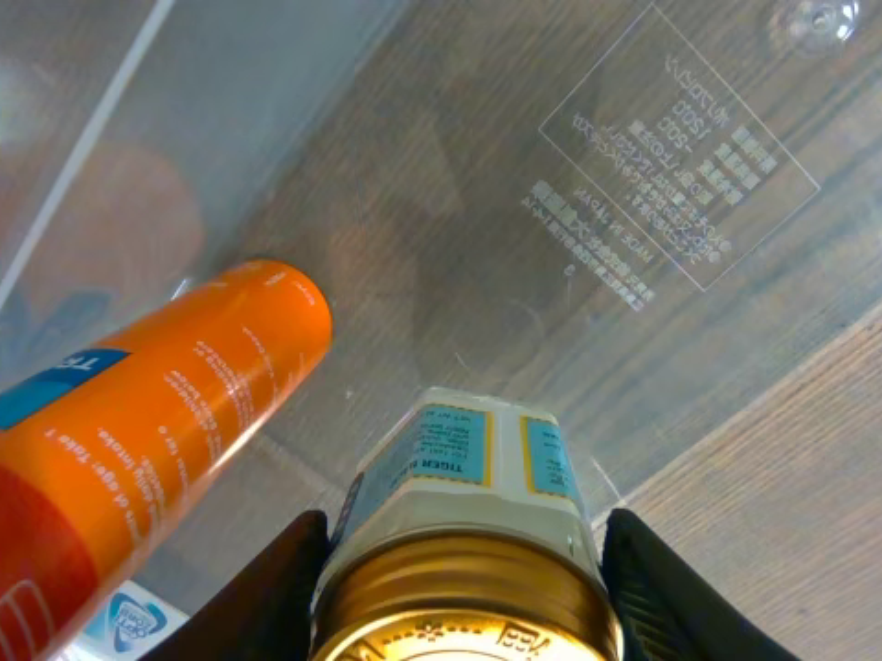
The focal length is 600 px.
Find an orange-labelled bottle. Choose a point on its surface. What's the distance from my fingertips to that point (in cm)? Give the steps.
Where the fingertips would meet: pixel (467, 542), depth ~ 9.5 cm
Orange-labelled bottle: pixel (37, 492), depth ~ 6.0 cm
Ahead = object depth - fingertip depth = 6.0 - 9.5 = -3.5 cm
Right of the fingertips ~ -4.3 cm
Down from the fingertips ~ -1.7 cm
Total distance = sqrt(ahead**2 + right**2 + down**2) = sqrt((-3.5)**2 + (-4.3)**2 + (-1.7)**2) = 5.8 cm
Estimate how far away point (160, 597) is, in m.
0.17
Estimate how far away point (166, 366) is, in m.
0.08
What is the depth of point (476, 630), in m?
0.07
